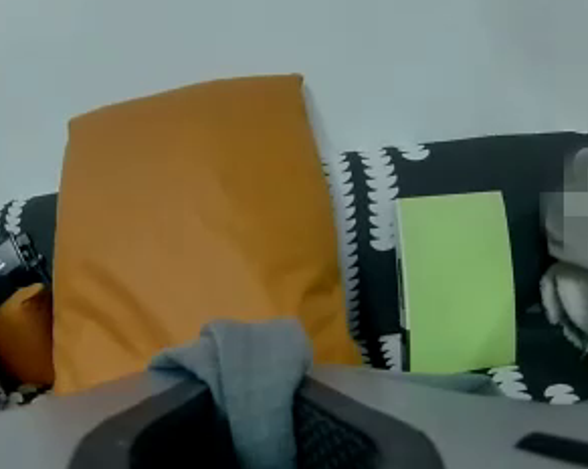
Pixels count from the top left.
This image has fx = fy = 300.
Question: Estimate the camera's range to pixel [81, 286]. In cm, please.
Answer: I'd estimate 26.8 centimetres.

Question: Say the depth of pixel [47, 193]. In cm, please.
Answer: That's 45.4 centimetres.

Question: Pixel [47, 102] — depth? In cm, please.
Answer: Around 40.4 centimetres.

